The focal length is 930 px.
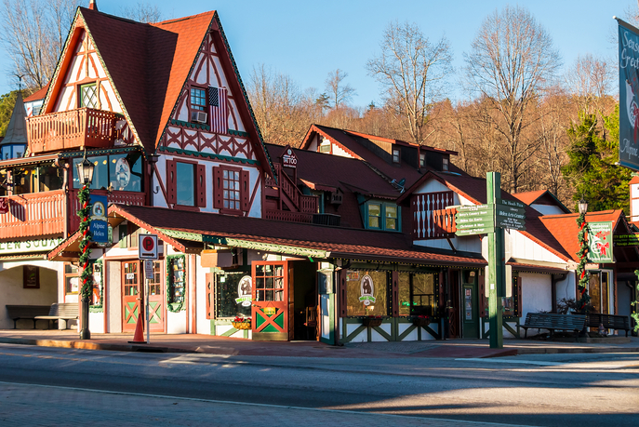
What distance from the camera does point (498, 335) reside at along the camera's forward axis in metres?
26.5

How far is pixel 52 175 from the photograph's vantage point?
3439 cm

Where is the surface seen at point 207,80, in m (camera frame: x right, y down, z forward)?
(-4.18, -4.98, 34.66)

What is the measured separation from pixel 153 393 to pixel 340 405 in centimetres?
307

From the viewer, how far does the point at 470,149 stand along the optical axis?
63.8 m

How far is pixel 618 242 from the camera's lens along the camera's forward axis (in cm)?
3821

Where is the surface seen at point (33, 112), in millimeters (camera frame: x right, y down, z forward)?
(-13017, -4606, 42028)

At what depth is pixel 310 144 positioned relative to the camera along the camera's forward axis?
49.2m

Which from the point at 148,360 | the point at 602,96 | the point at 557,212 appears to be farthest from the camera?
the point at 602,96

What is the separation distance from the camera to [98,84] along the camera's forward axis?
3377 centimetres

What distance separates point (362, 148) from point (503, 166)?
53.2ft

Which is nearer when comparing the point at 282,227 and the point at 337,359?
the point at 337,359

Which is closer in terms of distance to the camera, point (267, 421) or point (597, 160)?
point (267, 421)

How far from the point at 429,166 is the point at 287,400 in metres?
38.2

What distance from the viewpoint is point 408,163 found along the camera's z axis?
50093mm

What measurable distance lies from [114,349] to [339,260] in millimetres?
6829

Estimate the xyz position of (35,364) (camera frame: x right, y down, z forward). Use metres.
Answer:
(-5.69, 3.02, 18.69)

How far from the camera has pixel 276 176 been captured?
37.1 metres

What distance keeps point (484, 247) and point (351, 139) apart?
1576cm

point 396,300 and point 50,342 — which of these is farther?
point 396,300

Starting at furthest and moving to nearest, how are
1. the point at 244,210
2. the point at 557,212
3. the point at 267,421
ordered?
the point at 557,212
the point at 244,210
the point at 267,421

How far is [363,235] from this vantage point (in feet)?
117

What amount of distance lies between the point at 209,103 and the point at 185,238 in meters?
8.58
